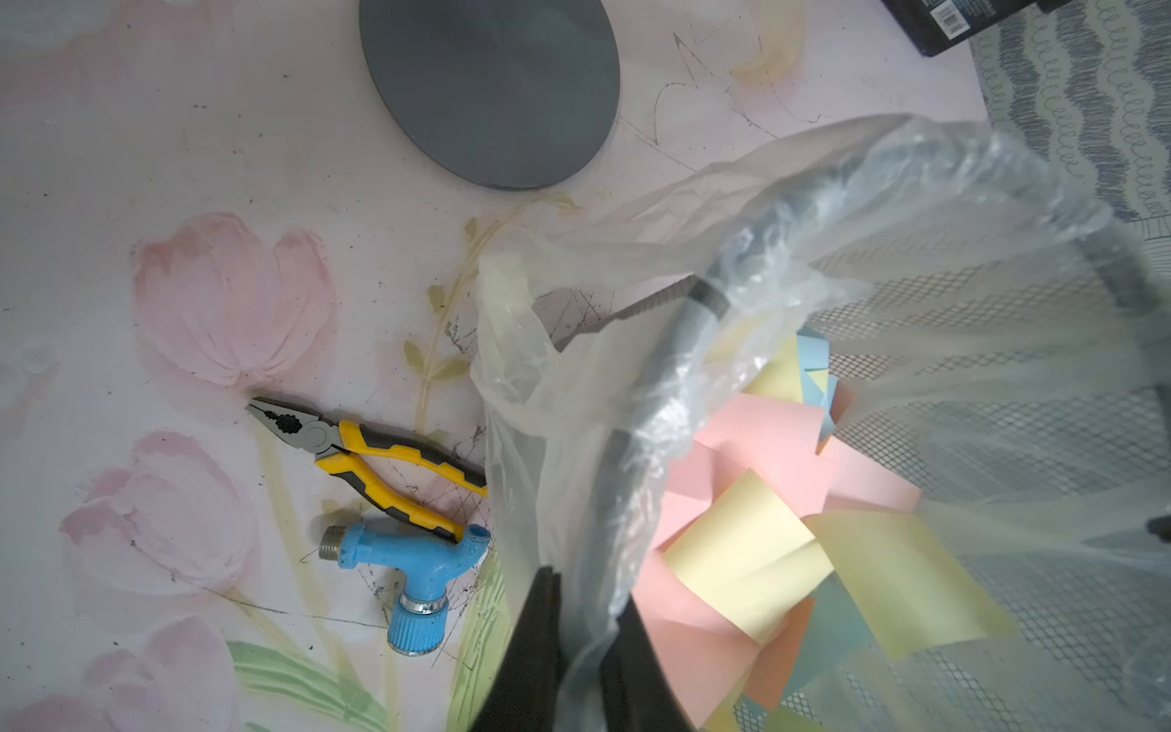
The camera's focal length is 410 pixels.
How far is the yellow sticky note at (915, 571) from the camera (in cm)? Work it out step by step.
Actual span ≈ 5.1 cm
Endpoints: (858, 607), (948, 552)
Span in pixels = √((948 - 858)² + (607 - 552)²) = 105 px
Distance from the camera = focal length × actual span / span in pixels = 410 × 5.1 / 105 = 19.9 cm
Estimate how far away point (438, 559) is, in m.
0.291
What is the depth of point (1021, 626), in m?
0.173
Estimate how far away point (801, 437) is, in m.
0.202
